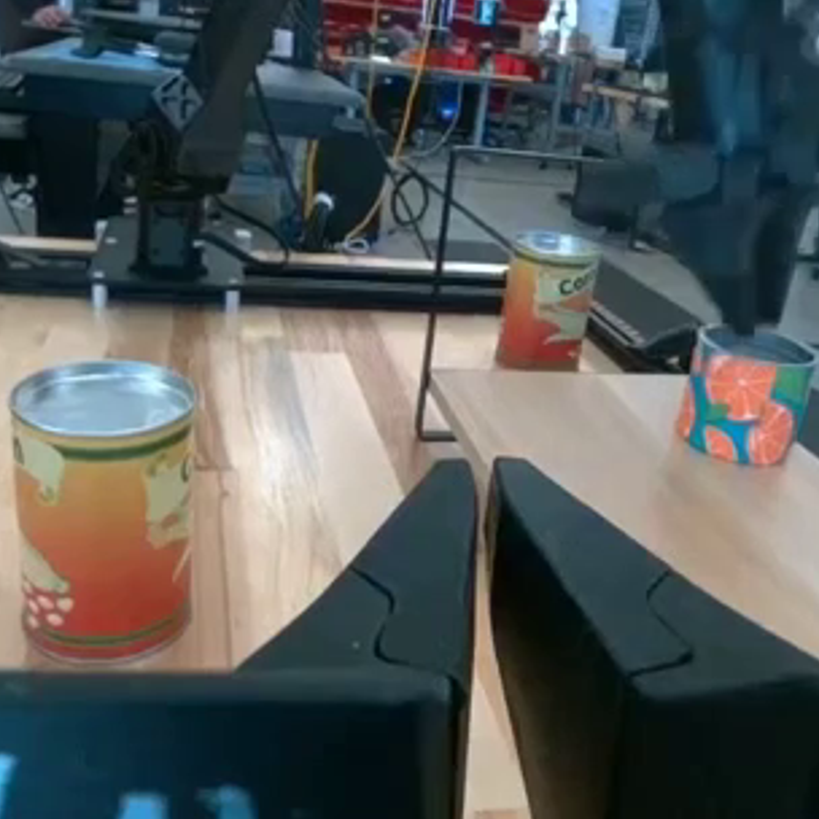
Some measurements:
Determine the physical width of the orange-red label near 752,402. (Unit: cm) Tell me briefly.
Maybe 5.7 centimeters.
